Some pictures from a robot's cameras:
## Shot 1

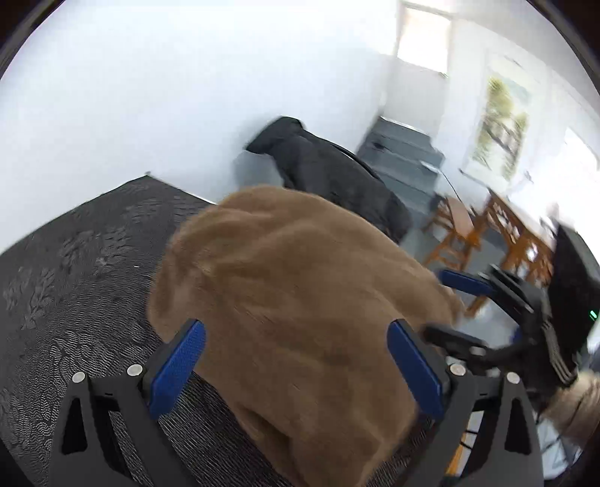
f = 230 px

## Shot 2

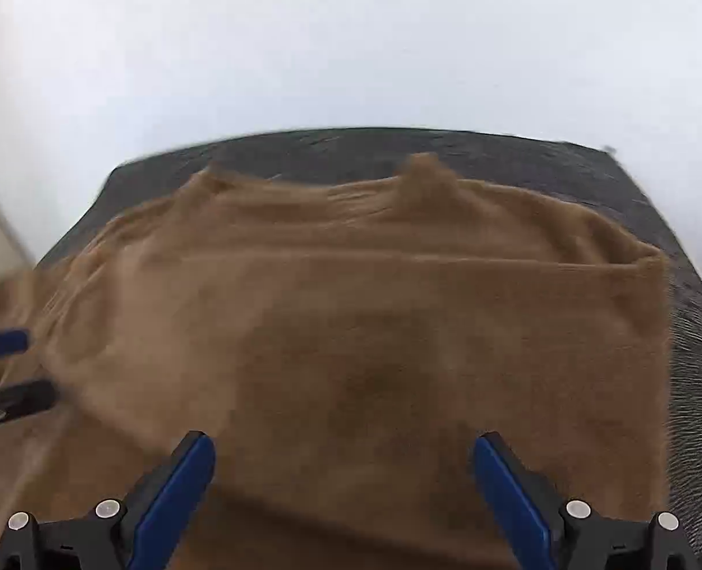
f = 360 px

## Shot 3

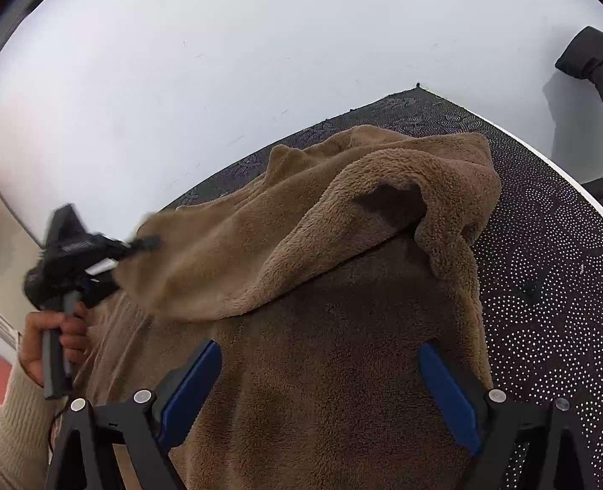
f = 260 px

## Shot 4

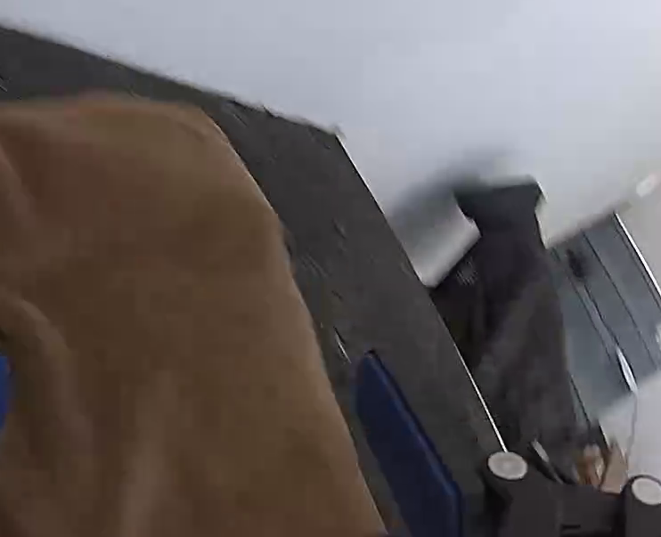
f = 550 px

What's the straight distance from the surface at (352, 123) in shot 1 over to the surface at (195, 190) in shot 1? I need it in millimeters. 1633 millimetres
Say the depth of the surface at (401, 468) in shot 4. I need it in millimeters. 102 millimetres
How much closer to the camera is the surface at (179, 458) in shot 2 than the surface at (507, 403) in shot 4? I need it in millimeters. 915 millimetres
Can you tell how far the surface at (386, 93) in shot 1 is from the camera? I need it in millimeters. 2266 millimetres
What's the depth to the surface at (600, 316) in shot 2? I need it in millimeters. 152 millimetres
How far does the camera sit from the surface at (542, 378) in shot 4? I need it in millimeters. 1040 millimetres
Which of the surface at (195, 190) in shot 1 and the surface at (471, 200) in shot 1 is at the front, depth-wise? the surface at (195, 190) in shot 1
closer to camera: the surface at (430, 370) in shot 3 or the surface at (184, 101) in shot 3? the surface at (430, 370) in shot 3
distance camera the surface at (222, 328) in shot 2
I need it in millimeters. 179 millimetres
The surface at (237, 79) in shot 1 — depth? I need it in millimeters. 740 millimetres
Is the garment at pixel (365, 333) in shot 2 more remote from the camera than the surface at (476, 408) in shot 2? yes
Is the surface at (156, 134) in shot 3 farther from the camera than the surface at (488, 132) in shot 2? yes
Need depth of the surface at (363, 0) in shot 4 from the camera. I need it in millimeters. 550 millimetres
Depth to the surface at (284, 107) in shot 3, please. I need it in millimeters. 494 millimetres
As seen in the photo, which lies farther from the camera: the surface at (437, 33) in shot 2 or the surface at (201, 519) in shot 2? the surface at (437, 33) in shot 2
